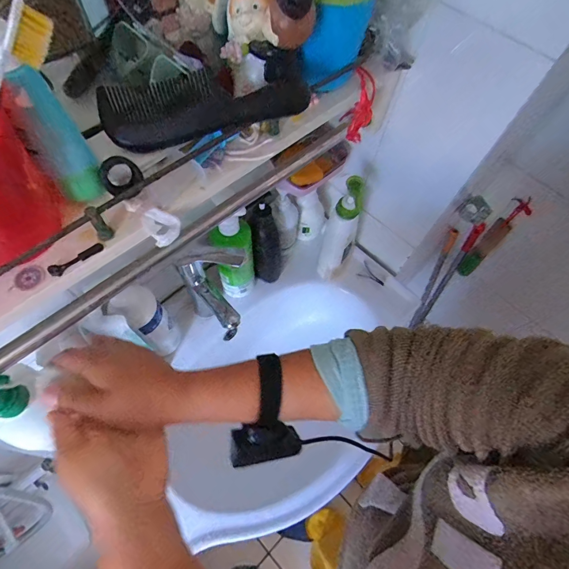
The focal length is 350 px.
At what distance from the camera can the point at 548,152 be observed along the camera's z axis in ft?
2.013

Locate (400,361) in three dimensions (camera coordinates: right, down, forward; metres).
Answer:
(0.101, 0.067, 0.304)

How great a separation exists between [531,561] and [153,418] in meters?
0.293

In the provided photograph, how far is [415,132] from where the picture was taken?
19.97 inches

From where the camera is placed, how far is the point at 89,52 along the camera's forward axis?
0.321m

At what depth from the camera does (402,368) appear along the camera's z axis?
30.0 centimetres

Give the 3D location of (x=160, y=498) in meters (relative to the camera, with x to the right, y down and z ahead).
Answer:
(-0.104, 0.178, 0.293)

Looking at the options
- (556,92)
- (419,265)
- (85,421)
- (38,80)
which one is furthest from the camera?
(419,265)

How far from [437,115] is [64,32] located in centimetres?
56.8

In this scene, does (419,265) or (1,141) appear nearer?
(1,141)

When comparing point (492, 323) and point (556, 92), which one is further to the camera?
point (492, 323)

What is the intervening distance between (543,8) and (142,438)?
485 mm

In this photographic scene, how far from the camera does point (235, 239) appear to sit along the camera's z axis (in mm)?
529

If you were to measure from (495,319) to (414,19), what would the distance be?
945mm

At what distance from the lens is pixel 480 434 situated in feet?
0.826

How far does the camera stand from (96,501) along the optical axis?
26.5 cm

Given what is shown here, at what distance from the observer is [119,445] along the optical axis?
0.990 ft

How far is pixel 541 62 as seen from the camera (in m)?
0.344

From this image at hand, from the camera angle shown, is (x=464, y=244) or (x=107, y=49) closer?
(x=107, y=49)

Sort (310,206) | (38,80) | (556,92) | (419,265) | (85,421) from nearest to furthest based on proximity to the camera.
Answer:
(38,80), (85,421), (556,92), (310,206), (419,265)

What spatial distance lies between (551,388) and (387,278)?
1.538 ft

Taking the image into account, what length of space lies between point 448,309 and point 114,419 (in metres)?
1.071

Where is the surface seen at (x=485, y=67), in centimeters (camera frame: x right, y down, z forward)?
(22.3, -24.1, 39.0)
